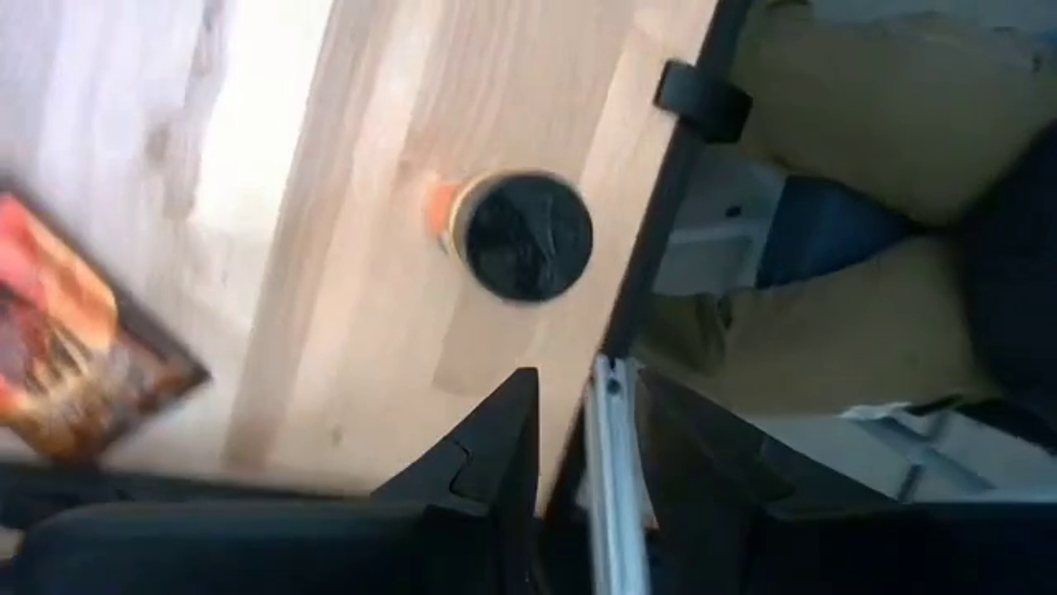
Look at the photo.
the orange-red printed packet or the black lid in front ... black lid
